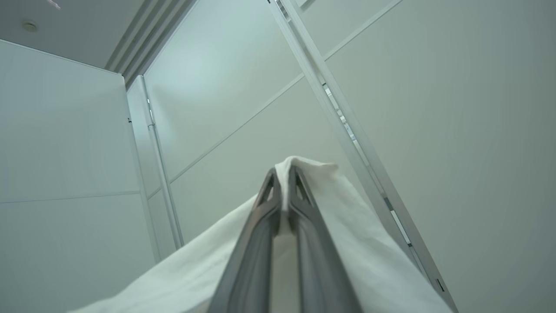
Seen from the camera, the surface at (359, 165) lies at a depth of sixty-four centimetres.
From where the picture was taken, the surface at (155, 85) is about one hundred twenty-six centimetres away.
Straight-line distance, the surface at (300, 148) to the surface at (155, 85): one hundred three centimetres.
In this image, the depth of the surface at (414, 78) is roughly fifty-eight centimetres.
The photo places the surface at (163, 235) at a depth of one hundred eight centimetres.
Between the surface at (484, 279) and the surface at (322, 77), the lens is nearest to the surface at (484, 279).
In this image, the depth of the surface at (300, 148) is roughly seventy-five centimetres.
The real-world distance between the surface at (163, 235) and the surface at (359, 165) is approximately one hundred centimetres.
